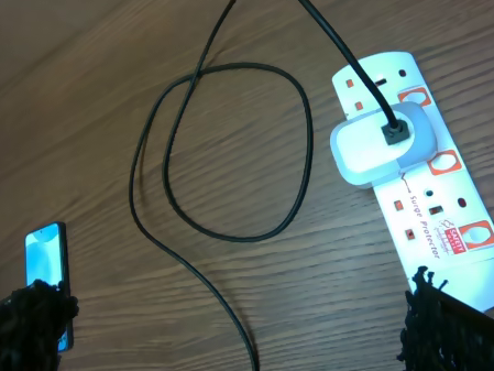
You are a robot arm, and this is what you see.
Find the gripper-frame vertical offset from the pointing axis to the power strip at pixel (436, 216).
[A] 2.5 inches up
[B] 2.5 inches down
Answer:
[B]
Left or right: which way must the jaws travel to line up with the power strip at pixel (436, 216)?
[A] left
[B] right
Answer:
[B]
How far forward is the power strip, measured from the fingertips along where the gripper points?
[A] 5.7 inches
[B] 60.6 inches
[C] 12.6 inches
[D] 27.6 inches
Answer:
[A]
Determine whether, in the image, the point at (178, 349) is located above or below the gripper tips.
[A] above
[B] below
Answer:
[B]
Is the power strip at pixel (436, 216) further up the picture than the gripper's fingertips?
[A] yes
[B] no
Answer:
[A]
